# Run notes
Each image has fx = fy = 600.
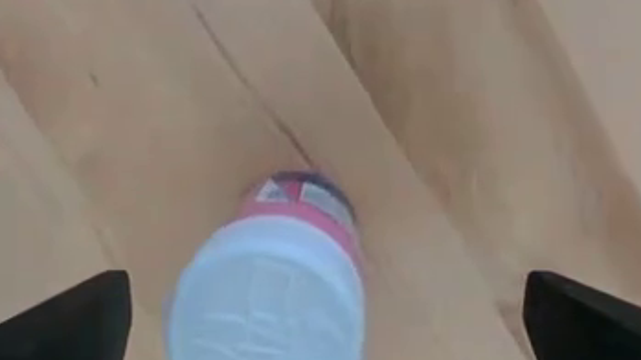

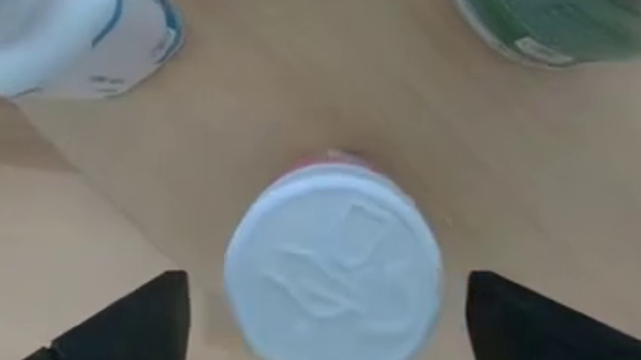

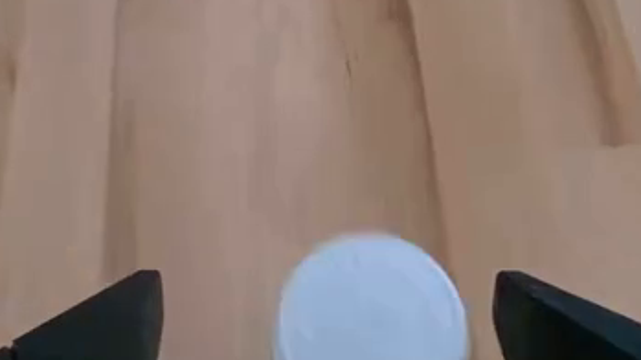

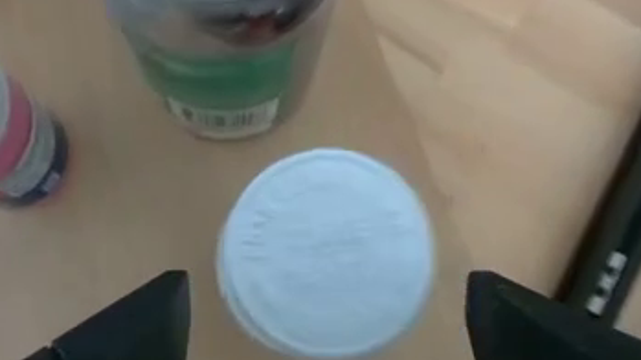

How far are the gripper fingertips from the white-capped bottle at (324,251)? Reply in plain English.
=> It's 1.0 centimeters.
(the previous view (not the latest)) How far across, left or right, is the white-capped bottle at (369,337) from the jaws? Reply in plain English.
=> Looks like 1.0 centimeters to the right.
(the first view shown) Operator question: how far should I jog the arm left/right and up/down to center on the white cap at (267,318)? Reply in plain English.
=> Translate 1.2 centimeters to the left and 0.4 centimeters down.
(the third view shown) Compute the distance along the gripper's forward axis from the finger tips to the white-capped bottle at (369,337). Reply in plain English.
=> 1.8 centimeters ahead.
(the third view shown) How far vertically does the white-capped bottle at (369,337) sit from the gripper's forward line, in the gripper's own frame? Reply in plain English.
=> Just 2.2 centimeters down.
